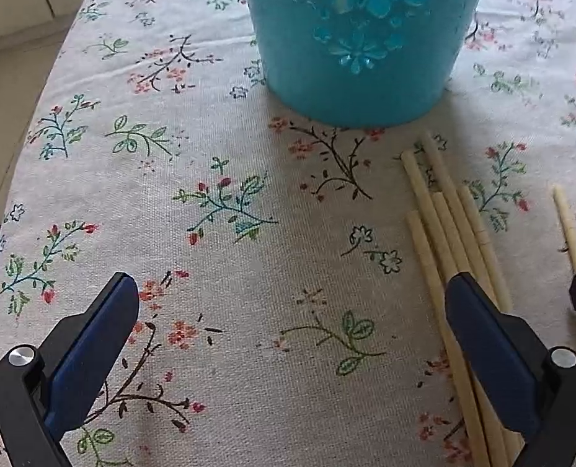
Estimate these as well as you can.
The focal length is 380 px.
The distance from the camera to the surface at (163, 443) is 0.11m.
The distance from the camera to the surface at (77, 18) is 0.23m.
The distance from the camera to the surface at (568, 96) is 0.17m.
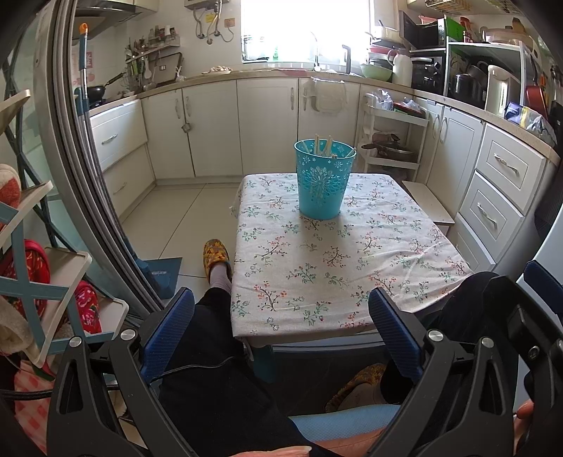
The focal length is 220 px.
The distance from the camera to the surface at (137, 236) is 1.10m.
The distance from the camera to the surface at (392, 140) is 1.10m.
The distance from the camera to the surface at (132, 290) is 0.49m.
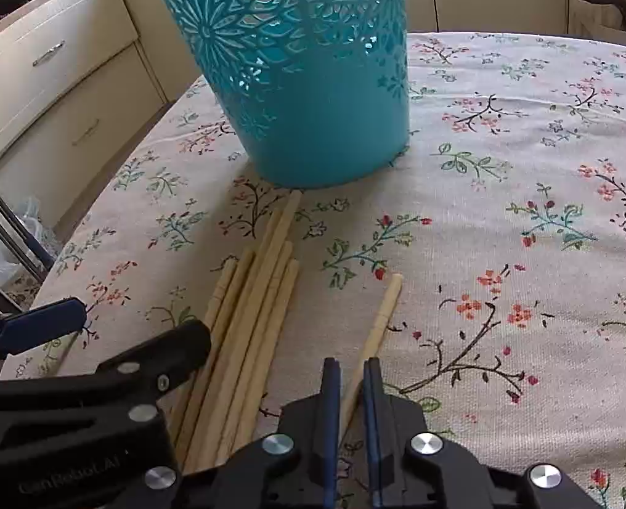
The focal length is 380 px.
The distance from the camera to the surface at (521, 164) is 0.18m.
The distance from the camera to the surface at (182, 18) is 0.14m.
The distance from the camera to the surface at (414, 60) is 0.29m.
